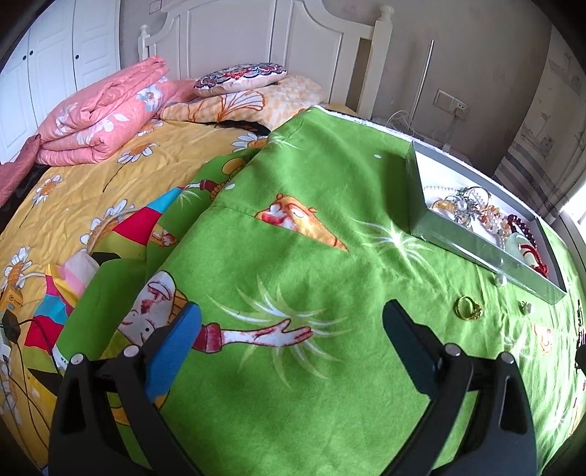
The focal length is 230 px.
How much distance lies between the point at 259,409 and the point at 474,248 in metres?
0.213

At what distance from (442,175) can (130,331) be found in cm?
38.7

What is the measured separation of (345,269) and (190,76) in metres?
1.442

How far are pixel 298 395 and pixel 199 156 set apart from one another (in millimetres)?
582

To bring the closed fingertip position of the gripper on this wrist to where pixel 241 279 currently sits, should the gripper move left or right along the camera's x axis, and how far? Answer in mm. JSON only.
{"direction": "left", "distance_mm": 32}

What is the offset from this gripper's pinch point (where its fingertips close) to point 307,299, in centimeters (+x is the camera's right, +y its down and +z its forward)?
(0.9, 0.1, 0.6)

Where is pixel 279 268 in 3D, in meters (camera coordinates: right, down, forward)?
(-0.008, 0.018, 0.148)

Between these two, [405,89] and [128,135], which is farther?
[405,89]

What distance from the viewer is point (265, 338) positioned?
118 mm

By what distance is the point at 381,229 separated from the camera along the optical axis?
7.08 inches

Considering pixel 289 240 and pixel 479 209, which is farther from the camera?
pixel 479 209

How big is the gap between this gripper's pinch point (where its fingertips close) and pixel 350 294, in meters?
0.039

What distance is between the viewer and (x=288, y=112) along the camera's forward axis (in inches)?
25.47

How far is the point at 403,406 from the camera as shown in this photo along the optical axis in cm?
9.4

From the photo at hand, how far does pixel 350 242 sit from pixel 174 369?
0.142 metres

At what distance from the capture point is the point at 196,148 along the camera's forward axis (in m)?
0.558

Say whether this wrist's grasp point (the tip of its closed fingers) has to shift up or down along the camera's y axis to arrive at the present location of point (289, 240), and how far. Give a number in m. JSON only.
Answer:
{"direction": "up", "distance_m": 0.036}

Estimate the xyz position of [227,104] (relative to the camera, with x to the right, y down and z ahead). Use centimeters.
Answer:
(-22.1, -46.4, 64.3)

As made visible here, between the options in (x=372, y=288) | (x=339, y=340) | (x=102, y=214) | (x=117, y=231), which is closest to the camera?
(x=339, y=340)

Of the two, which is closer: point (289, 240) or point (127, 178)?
point (289, 240)

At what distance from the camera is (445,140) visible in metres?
0.810

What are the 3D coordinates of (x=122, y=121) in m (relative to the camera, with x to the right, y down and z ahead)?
(-0.581, -0.412, 0.525)

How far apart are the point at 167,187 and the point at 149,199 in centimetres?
5.0

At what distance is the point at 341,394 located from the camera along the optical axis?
10.1cm

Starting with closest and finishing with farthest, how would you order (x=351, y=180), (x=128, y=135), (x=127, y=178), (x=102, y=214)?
1. (x=351, y=180)
2. (x=102, y=214)
3. (x=127, y=178)
4. (x=128, y=135)

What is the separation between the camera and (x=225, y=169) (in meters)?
0.341

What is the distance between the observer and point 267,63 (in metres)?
0.717
